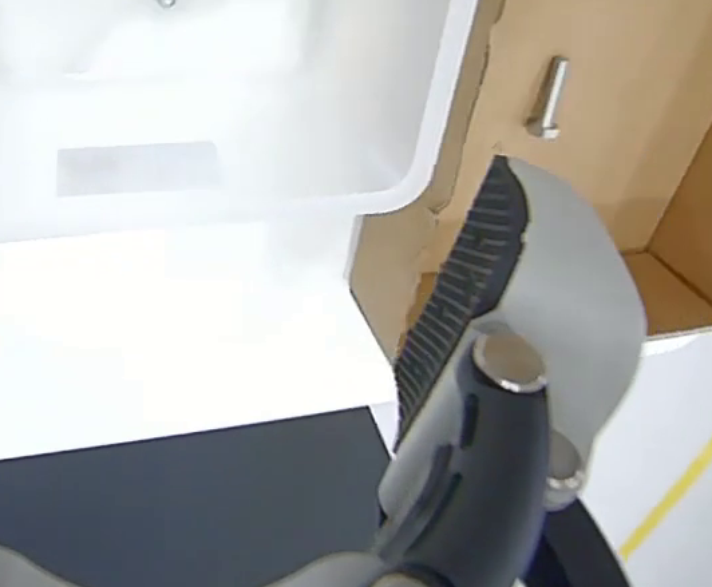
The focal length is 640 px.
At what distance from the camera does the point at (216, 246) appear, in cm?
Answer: 34.5 cm from the camera.
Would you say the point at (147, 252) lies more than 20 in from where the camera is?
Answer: No
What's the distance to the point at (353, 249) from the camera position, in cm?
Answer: It's 38.1 cm away.
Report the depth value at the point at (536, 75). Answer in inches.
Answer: 13.5 in or so.
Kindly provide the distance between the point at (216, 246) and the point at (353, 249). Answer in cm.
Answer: ~8.1 cm
